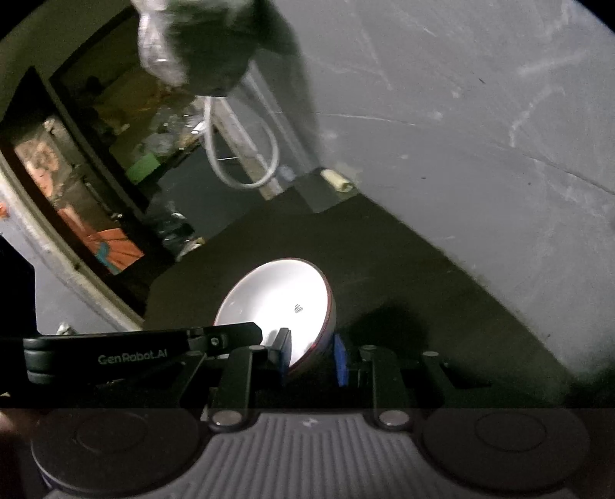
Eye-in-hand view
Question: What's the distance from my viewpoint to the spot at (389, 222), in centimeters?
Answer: 35

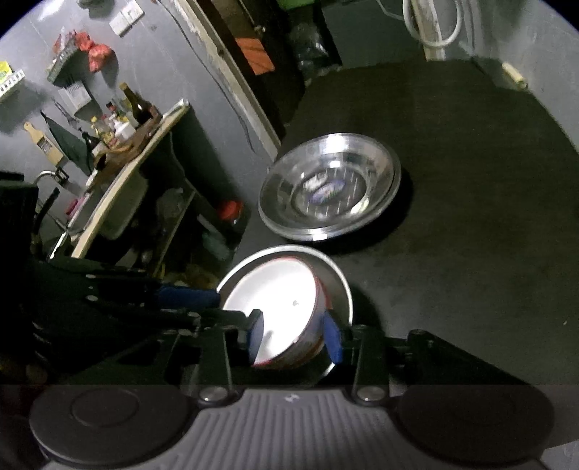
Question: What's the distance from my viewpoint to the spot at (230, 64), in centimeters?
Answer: 81

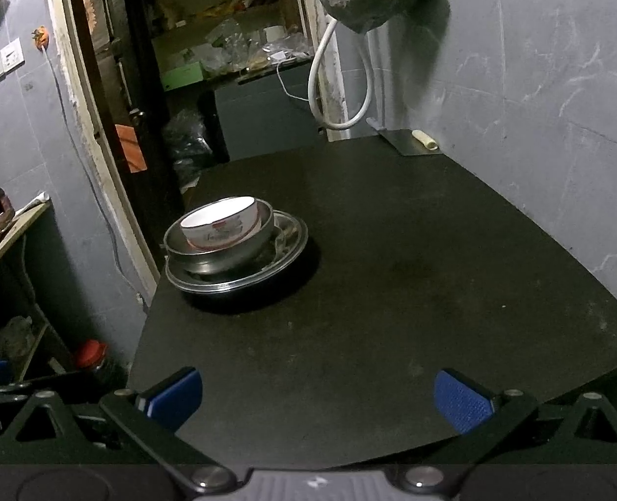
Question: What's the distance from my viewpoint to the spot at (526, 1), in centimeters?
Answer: 29

